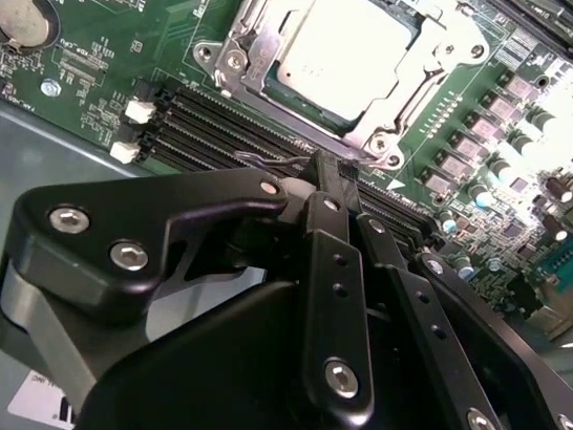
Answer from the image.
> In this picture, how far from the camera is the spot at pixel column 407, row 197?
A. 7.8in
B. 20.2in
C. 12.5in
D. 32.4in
A
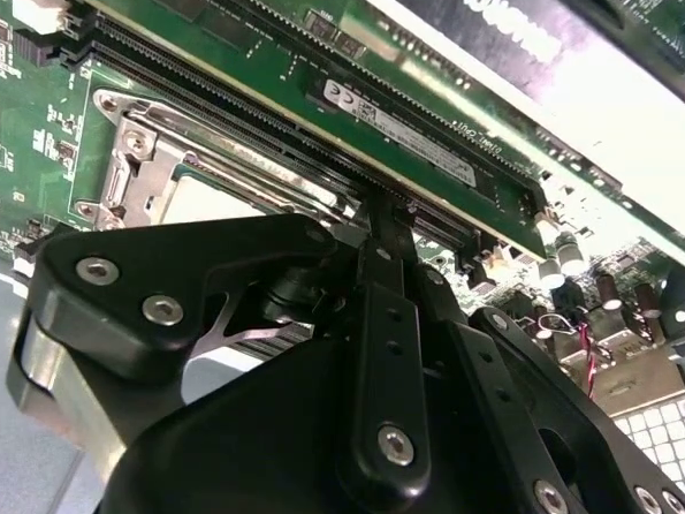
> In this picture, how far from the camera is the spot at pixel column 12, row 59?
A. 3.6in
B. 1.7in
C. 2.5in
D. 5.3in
D
